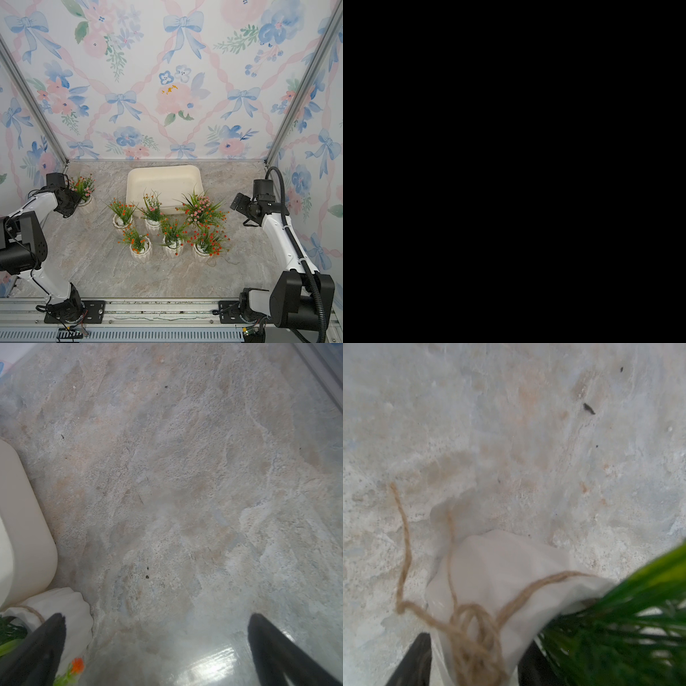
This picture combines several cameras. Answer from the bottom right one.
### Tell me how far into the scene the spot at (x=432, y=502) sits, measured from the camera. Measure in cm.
12.5

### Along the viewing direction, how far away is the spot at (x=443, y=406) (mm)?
122

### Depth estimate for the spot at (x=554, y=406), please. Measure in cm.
16.2

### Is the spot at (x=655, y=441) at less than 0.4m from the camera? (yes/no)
yes

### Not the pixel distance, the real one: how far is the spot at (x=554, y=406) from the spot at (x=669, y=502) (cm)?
16.2

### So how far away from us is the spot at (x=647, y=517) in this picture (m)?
0.236

